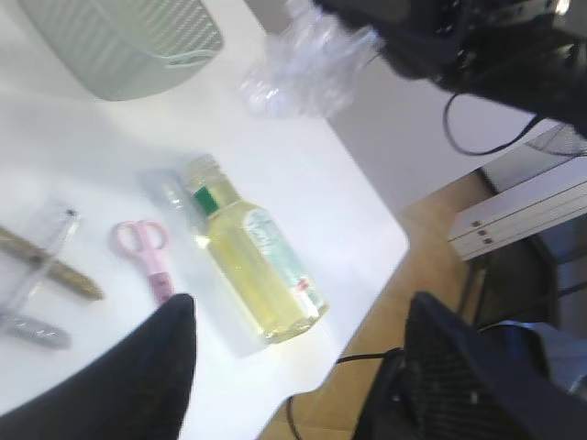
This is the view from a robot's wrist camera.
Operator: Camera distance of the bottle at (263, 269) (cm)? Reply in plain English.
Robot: The distance between the lens and the bottle at (263, 269) is 43.3 cm.
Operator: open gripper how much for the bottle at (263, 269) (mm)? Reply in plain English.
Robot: A grasp on the bottle at (263, 269) requires a jaw opening of about 71 mm.
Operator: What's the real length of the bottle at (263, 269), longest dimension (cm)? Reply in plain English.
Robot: The object referred to as the bottle at (263, 269) is roughly 20.0 cm long.
